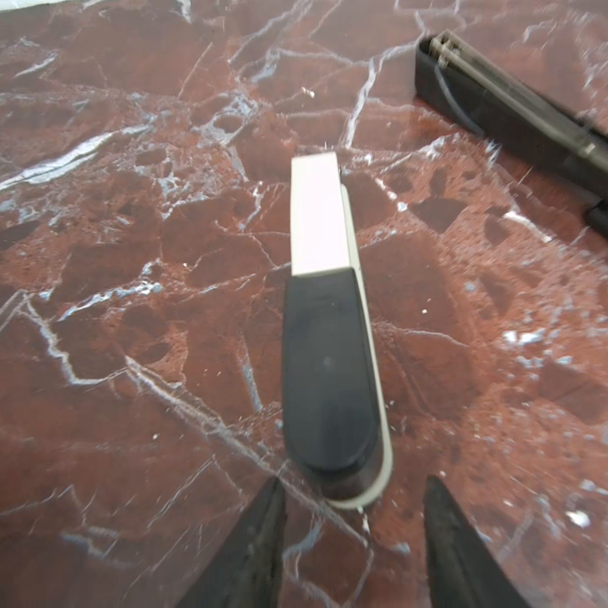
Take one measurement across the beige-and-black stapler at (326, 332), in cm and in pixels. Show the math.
Actual size: about 2.8 cm
Opposite edges: (282, 340), (370, 325)
Size in the image = sqrt((370 - 282)^2 + (340 - 325)^2) = 89 px
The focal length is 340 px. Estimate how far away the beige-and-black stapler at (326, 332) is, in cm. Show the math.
Depth = focal length * actual size / size in the image = 340 * 2.8 / 89 = 10.7 cm
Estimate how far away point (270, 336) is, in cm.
17.4
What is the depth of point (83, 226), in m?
0.207
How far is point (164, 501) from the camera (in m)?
0.148
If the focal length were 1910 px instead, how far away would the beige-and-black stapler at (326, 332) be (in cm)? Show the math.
Depth = focal length * actual size / size in the image = 1910 * 2.8 / 89 = 60.1 cm
